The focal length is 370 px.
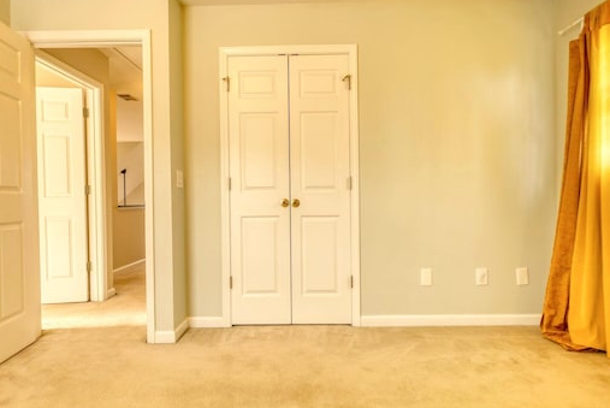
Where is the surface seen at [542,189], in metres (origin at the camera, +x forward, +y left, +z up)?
(2.83, -1.80, 0.11)

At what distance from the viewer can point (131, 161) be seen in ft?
24.4

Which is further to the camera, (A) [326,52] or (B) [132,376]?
(A) [326,52]

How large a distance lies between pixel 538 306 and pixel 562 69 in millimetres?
1778

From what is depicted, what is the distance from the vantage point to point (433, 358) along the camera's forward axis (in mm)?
2244

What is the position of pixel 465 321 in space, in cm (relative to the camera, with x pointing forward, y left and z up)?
(283, -122, -90)

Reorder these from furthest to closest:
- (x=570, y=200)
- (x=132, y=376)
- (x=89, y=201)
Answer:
(x=89, y=201), (x=570, y=200), (x=132, y=376)

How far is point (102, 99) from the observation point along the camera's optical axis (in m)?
3.68

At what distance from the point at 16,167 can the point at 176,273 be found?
4.00 ft

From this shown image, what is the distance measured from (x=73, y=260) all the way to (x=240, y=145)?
7.24 feet

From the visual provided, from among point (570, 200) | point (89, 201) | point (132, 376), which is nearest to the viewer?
point (132, 376)

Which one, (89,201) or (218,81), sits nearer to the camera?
(218,81)

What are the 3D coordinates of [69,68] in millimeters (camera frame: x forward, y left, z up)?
(3117, 2012, 1159)

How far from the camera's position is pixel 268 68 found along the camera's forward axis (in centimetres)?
283

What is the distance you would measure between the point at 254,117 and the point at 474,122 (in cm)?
168

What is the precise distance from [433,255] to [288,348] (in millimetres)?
1305

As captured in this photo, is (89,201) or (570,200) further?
(89,201)

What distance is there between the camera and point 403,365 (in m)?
2.15

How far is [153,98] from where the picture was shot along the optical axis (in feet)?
8.29

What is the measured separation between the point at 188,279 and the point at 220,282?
9.8 inches

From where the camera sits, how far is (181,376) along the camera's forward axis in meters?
2.03

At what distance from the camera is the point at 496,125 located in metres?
2.84

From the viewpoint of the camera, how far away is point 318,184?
2.84m
